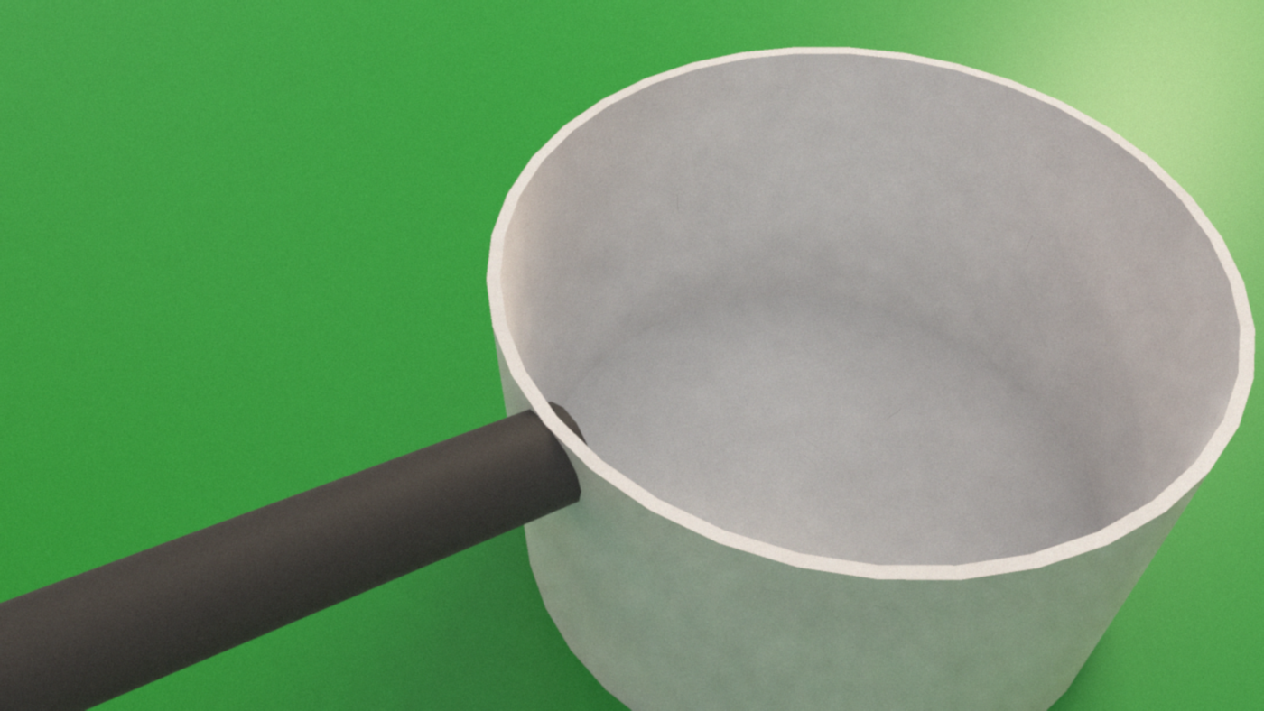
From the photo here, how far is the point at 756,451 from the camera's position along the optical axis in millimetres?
352

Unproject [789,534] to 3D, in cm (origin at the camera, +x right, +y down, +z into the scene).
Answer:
(4.3, 4.9, 33.3)

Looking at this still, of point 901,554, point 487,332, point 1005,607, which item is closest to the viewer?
point 1005,607

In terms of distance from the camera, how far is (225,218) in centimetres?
42.6

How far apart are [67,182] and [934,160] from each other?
30.7 cm

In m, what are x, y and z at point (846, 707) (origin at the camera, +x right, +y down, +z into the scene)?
(0.046, 0.075, 0.259)

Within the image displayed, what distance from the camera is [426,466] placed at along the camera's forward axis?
9.01 inches

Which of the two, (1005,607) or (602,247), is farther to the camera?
(602,247)

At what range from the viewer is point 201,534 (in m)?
0.211

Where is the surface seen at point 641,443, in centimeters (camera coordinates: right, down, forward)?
(0.3, 2.6, 35.4)

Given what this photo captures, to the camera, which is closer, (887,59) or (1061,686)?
(1061,686)

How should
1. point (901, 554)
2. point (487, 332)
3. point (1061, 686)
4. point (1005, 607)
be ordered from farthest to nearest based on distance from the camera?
point (487, 332)
point (901, 554)
point (1061, 686)
point (1005, 607)

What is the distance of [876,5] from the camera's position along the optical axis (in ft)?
1.709

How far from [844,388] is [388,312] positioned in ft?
0.489

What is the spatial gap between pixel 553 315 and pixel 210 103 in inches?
8.53

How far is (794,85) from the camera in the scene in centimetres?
33.7

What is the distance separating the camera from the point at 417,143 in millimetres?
456

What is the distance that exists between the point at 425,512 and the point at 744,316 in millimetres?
186

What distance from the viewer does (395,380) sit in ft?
1.232

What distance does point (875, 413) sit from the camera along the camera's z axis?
362 millimetres

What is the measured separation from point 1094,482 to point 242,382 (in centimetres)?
25.6

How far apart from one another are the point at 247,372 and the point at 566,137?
0.140 metres
